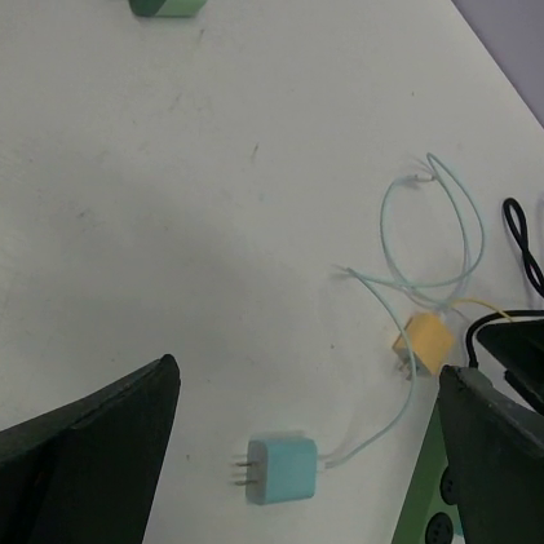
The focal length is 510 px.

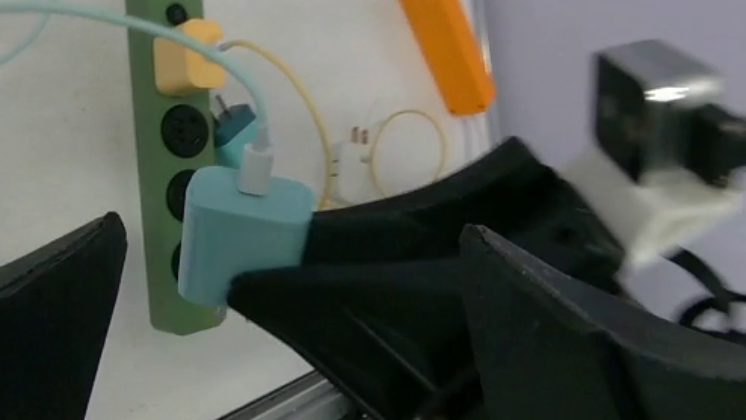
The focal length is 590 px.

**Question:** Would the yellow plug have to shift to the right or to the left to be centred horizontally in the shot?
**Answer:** Right

